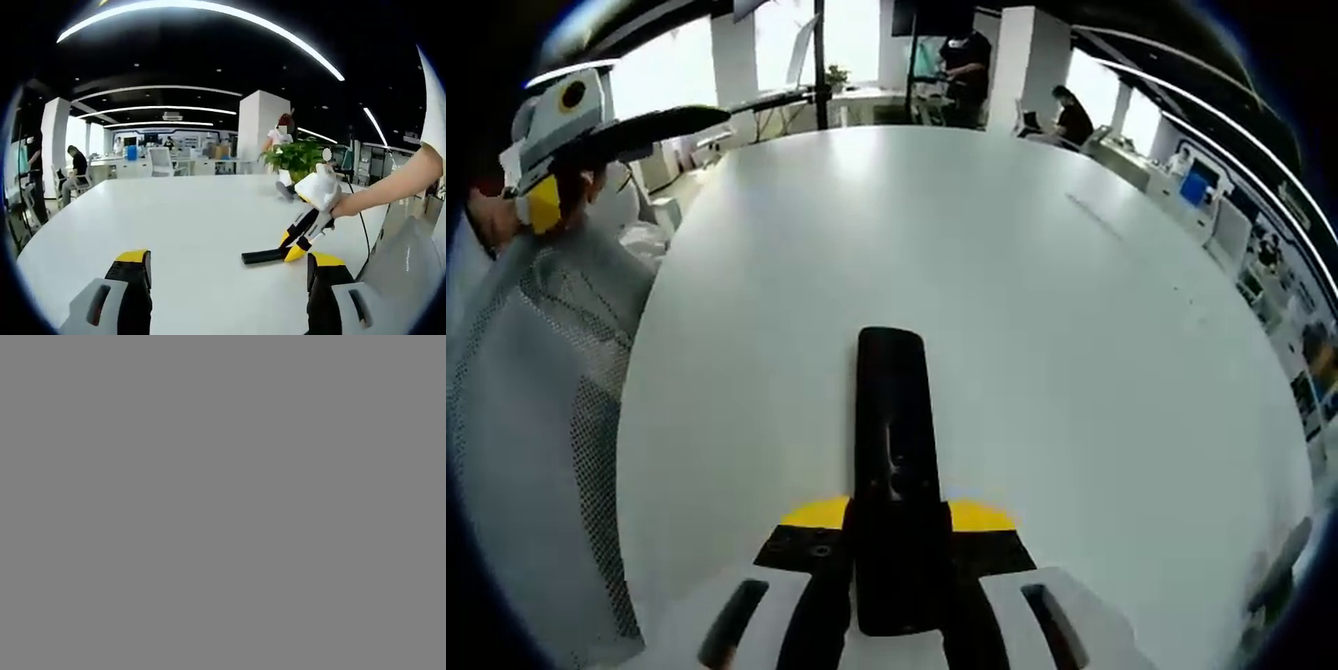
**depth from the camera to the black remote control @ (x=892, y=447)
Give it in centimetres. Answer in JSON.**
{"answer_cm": 11.8}

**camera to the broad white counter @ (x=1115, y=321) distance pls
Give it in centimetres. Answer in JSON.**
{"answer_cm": 20.2}

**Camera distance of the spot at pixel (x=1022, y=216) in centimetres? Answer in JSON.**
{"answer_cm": 29.1}

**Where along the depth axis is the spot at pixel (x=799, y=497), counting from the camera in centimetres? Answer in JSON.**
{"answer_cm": 12.4}

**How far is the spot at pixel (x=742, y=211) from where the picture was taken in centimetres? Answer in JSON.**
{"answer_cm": 28.0}

